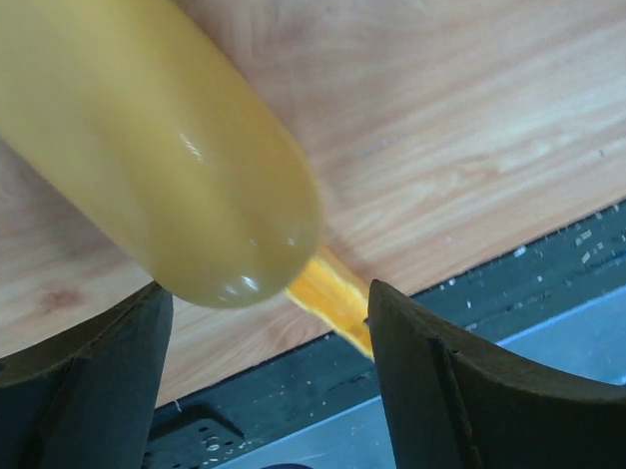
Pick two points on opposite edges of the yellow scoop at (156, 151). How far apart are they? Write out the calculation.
Physical size: about 5.3 cm
Opposite edges: (91, 220), (235, 70)
Apparent size = sqrt((235 - 91)^2 + (220 - 70)^2) = 208 px
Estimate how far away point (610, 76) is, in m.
0.17
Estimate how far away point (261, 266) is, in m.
0.12
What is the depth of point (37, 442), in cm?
6.3
